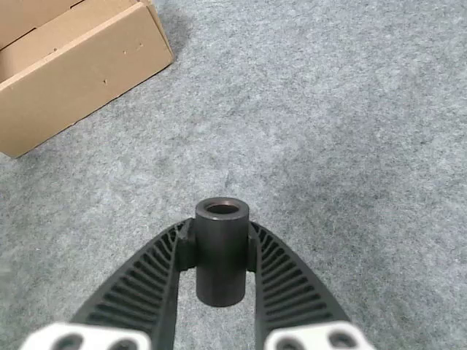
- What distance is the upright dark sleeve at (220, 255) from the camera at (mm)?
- 121 millimeters
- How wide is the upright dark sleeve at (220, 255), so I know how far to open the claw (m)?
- 0.019 meters
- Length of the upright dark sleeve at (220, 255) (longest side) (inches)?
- 1.7 inches
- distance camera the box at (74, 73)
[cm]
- 28.9 centimeters
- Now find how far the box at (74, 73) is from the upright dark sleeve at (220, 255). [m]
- 0.248 meters
